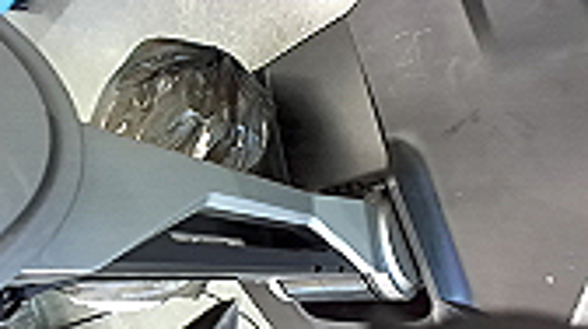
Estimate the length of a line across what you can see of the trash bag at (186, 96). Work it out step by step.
Actual size: about 20.1 cm
Endpoints: (112, 74), (267, 121)
Size in the image = sqrt((267 - 112)^2 + (121 - 74)^2) = 162 px
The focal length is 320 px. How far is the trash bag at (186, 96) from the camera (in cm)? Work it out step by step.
Distance = focal length * actual size / size in the image = 320 * 20.1 / 162 = 39.7 cm
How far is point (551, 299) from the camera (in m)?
0.315
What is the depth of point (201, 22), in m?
0.887
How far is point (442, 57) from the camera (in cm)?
35.1
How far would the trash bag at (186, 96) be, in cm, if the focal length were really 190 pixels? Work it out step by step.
Distance = focal length * actual size / size in the image = 190 * 20.1 / 162 = 23.6 cm
